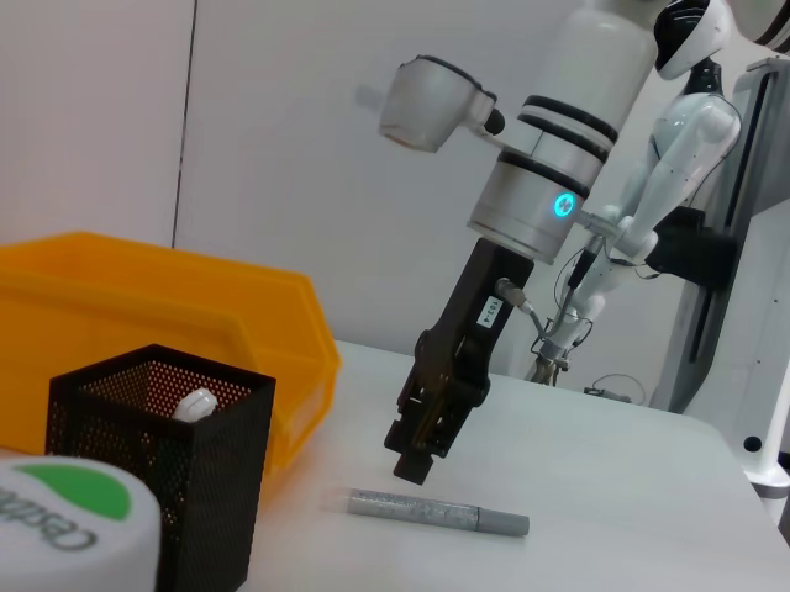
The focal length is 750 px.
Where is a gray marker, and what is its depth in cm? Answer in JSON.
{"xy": [404, 508], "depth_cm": 46.1}
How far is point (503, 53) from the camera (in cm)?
75.2
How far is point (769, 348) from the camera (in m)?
1.826
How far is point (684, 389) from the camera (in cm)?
193.7
